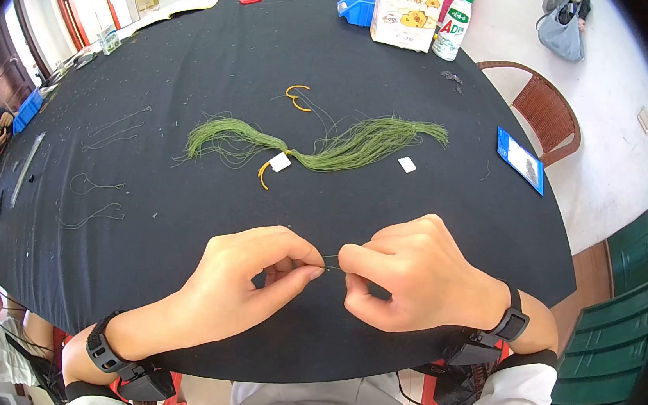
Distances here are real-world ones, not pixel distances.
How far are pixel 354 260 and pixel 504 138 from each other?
41.1cm

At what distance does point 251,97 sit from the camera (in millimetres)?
321

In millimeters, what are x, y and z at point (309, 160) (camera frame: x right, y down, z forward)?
(-16, -48, 274)

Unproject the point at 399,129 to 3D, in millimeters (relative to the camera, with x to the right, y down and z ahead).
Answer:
(108, -103, 316)

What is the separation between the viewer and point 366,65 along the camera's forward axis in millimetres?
389

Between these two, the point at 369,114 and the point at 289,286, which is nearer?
the point at 289,286

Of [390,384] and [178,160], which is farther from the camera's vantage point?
[390,384]

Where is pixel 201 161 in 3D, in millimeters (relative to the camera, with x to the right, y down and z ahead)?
(-147, -52, 261)

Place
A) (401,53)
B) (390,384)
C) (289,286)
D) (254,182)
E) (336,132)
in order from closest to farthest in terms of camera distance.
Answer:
1. (289,286)
2. (254,182)
3. (336,132)
4. (390,384)
5. (401,53)

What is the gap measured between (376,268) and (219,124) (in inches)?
10.61

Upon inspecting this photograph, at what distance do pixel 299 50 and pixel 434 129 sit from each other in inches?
11.30

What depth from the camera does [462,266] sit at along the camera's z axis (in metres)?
0.144

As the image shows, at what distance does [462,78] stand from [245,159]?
0.489m

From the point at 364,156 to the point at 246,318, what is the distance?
22.3 cm

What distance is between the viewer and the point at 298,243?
157 millimetres

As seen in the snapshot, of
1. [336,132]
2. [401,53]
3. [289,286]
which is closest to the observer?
[289,286]

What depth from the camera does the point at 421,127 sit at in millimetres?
325

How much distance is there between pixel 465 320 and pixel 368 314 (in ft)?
0.253

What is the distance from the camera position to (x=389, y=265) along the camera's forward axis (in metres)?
0.129

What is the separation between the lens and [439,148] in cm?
31.2

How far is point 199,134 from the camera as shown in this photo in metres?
0.276

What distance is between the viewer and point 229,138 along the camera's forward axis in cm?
28.0
